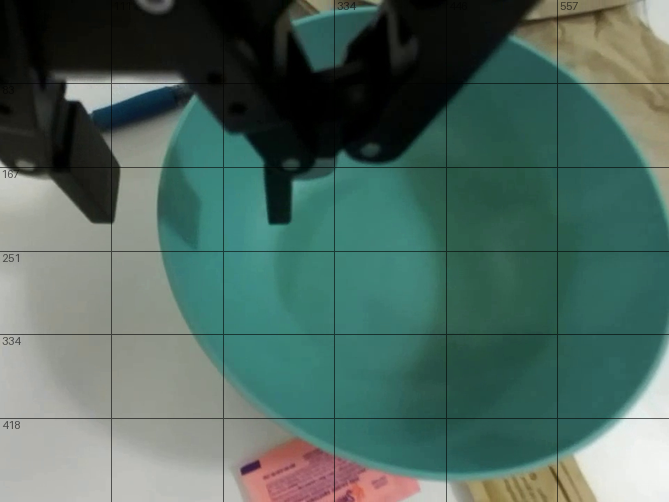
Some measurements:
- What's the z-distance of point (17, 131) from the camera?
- roughly 98 mm
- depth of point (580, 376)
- roughly 164 mm
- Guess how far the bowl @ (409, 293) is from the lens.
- roughly 219 mm
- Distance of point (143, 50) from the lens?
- roughly 84 mm
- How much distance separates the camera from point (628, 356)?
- roughly 159 mm
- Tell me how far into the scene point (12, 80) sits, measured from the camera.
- roughly 83 mm
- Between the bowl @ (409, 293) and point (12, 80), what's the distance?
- roughly 168 mm
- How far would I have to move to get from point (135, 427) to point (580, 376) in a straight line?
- roughly 158 mm
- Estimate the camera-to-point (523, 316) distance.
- roughly 201 mm
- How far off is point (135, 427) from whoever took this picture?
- roughly 194 mm
